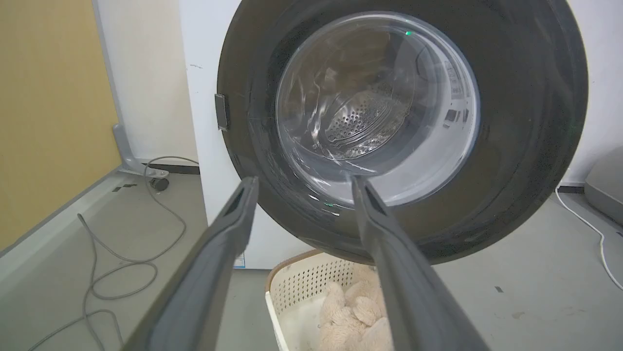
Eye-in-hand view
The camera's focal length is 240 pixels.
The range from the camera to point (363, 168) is 53.5 centimeters.
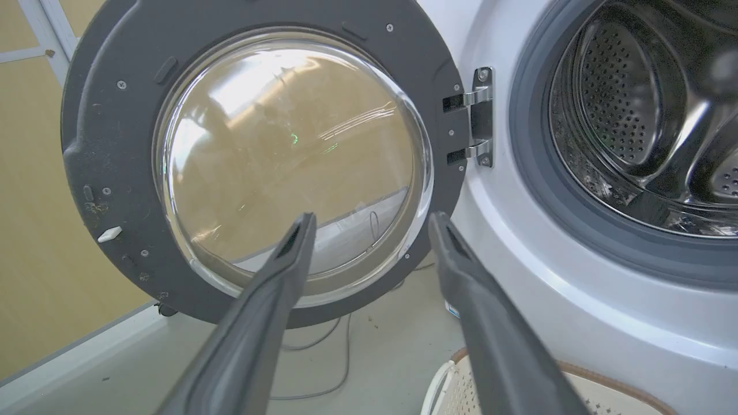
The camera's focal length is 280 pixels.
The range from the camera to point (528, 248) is 42.9 centimeters.
